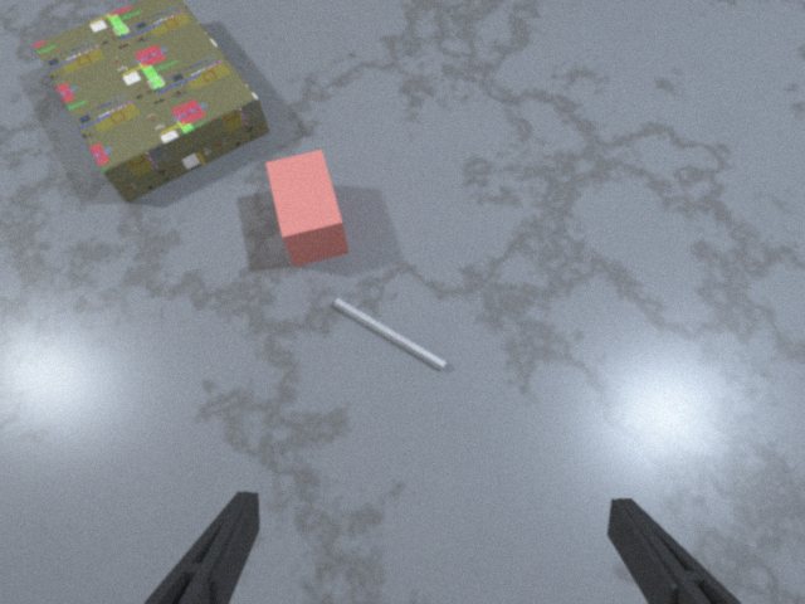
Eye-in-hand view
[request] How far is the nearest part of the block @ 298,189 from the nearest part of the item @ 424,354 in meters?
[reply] 0.03
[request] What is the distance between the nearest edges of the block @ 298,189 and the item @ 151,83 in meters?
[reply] 0.05
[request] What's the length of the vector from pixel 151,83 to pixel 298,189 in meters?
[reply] 0.13
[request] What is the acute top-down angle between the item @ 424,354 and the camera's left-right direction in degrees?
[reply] 33
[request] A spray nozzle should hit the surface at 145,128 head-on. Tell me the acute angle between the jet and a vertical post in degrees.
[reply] 0
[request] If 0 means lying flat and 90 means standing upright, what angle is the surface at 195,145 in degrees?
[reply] 90
